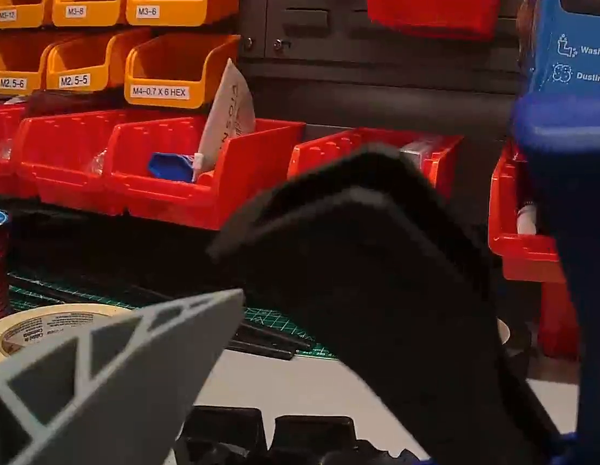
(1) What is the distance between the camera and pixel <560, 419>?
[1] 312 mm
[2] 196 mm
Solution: [1] 312 mm
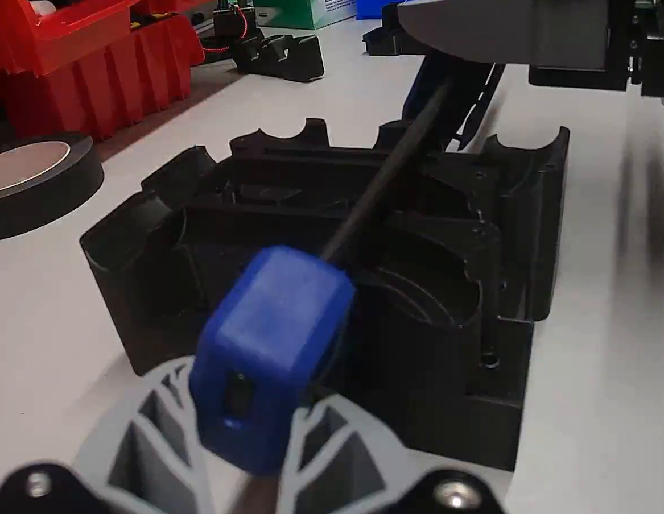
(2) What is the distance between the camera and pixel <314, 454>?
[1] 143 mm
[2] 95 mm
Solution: [2] 95 mm
